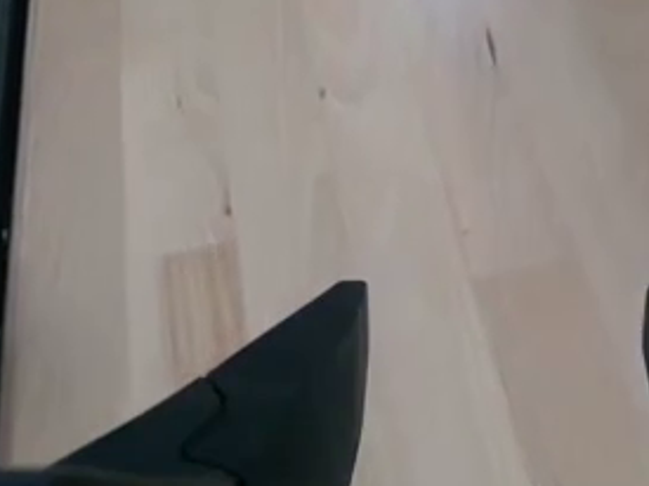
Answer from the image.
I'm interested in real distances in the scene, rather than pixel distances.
- Now find how far the point at (636, 454) is from the point at (187, 43).
- ~283 millimeters
- If you measured from the camera, would the point at (187, 43) or the point at (636, 454) be closer?
- The point at (636, 454)
- What's the depth to the point at (234, 29)?
- ~396 millimeters
- Let me know the depth of the point at (369, 423).
- ~287 millimeters
- What's the depth to the point at (239, 69)?
- ~381 millimeters
- If I'm looking through this camera, how far away is the point at (154, 277)?
- ~331 millimeters
